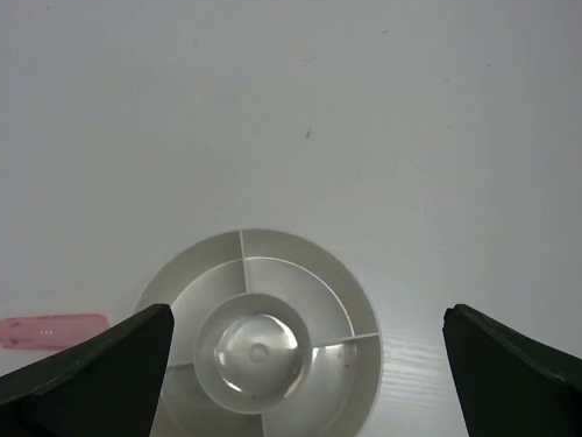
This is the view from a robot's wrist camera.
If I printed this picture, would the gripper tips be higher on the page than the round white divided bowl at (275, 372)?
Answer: Yes.
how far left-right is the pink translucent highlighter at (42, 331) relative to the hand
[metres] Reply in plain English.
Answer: Seen from the wrist camera, the pink translucent highlighter at (42, 331) is offset from the fingertips by 0.196 metres left.
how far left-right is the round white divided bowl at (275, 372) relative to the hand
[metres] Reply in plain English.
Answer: Seen from the wrist camera, the round white divided bowl at (275, 372) is offset from the fingertips by 0.018 metres left.
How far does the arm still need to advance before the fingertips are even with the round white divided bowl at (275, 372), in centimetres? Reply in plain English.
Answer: The along-axis distance from the fingertips to the round white divided bowl at (275, 372) works out to 2.9 centimetres.
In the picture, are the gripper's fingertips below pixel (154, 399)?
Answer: No.
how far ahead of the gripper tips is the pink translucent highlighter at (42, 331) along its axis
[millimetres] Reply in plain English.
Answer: The forward distance from the fingertips along the approach axis to the pink translucent highlighter at (42, 331) is 93 millimetres.
